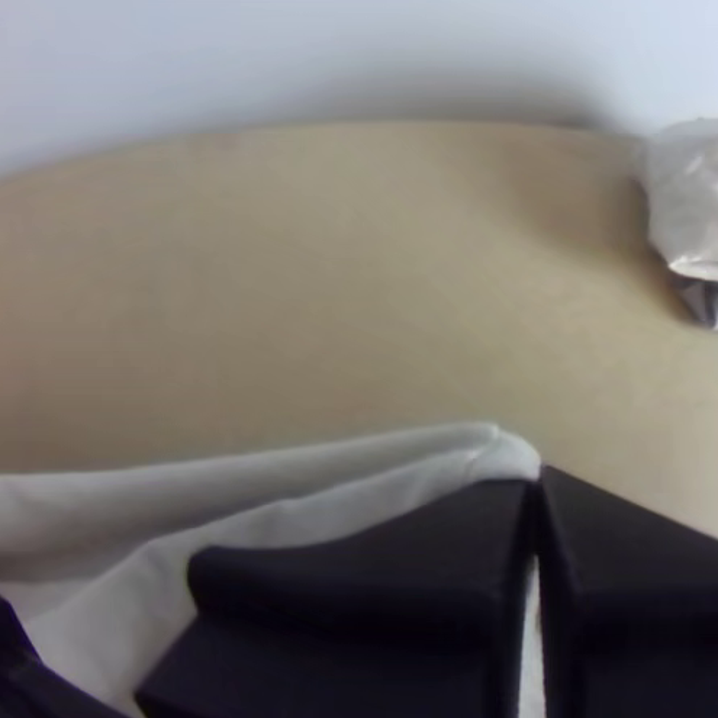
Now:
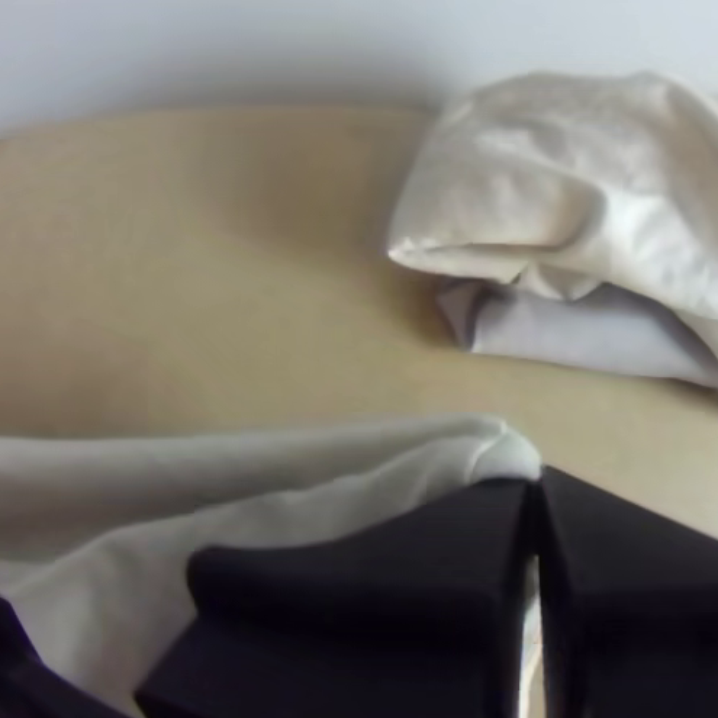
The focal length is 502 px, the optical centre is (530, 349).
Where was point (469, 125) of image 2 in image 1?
[703, 175]
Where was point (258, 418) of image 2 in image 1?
[602, 373]
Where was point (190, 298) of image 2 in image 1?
[519, 289]
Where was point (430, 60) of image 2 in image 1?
[586, 80]
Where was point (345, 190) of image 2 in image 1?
[587, 206]
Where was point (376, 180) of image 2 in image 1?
[603, 198]
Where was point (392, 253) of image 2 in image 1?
[671, 265]
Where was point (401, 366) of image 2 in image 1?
[671, 338]
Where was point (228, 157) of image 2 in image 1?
[484, 172]
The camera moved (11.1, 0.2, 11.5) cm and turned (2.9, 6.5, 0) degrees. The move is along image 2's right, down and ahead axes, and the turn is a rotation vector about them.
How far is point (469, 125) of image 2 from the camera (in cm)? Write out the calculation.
Same point in image 1: (703, 175)
Lens distortion: too large to triangulate
Depth ≈ 21.5 cm
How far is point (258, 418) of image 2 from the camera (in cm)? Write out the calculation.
Same point in image 1: (602, 373)
Lens distortion: too large to triangulate
Depth ≈ 16.9 cm
